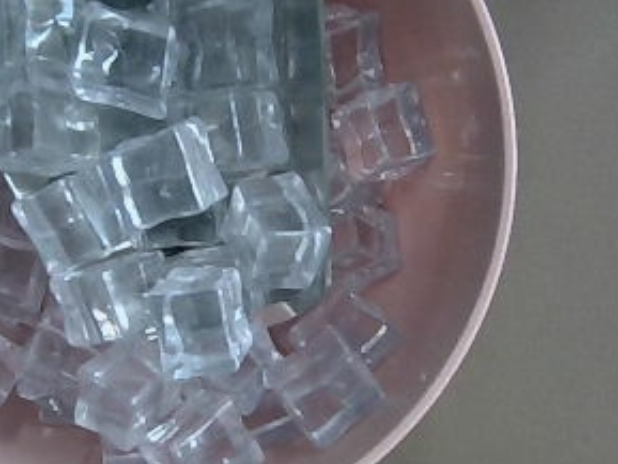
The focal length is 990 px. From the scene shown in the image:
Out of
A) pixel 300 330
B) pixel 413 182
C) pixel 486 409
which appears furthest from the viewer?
pixel 486 409

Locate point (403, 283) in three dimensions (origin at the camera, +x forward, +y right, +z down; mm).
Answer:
(300, 28, 16)

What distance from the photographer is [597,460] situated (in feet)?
1.16

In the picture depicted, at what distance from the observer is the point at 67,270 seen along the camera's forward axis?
0.26m

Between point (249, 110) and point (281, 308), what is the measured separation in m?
0.06

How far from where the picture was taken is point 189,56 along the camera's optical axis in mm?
260

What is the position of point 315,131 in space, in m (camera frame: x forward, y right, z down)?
(0.265, 0.002, -0.026)

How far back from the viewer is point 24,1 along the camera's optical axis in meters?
0.26

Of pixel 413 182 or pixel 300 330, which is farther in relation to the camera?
pixel 413 182

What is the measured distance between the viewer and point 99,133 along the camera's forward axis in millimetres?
258

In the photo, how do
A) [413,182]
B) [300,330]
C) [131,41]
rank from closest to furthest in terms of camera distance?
[131,41], [300,330], [413,182]

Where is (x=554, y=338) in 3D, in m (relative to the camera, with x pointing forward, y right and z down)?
(0.355, 0.088, 0.038)

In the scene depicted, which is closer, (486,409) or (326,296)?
(326,296)

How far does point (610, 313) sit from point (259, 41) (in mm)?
172

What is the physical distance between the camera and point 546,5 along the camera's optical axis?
1.198 ft

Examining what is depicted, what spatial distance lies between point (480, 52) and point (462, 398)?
13.5 centimetres

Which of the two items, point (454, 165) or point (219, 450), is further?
point (454, 165)

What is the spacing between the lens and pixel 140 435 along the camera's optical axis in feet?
0.86

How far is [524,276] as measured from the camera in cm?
35.6

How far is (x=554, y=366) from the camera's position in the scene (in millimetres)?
354

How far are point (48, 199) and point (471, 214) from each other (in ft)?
0.37

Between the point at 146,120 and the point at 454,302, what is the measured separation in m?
0.10

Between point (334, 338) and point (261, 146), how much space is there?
0.06m
